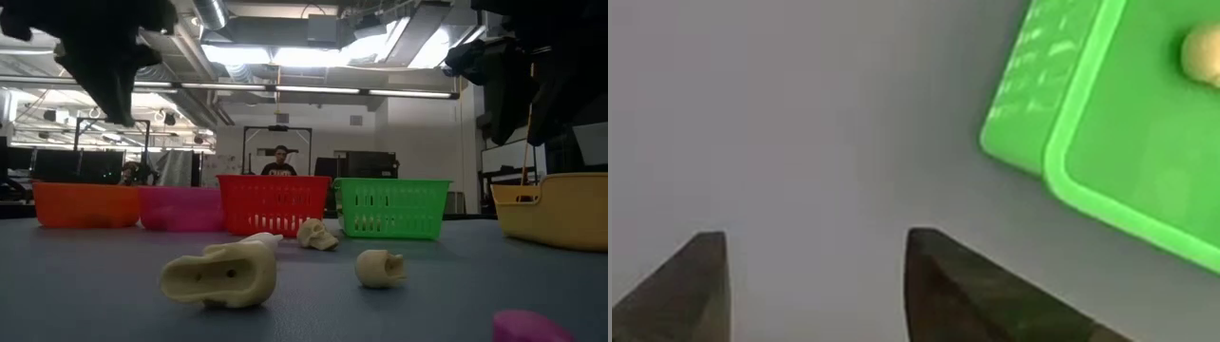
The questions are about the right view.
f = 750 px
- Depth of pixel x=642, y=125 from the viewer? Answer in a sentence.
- The camera is 175 mm from pixel x=642, y=125.
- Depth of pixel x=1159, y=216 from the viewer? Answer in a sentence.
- The camera is 235 mm from pixel x=1159, y=216.
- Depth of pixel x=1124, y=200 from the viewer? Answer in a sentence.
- The camera is 230 mm from pixel x=1124, y=200.
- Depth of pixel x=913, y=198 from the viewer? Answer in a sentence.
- The camera is 206 mm from pixel x=913, y=198.
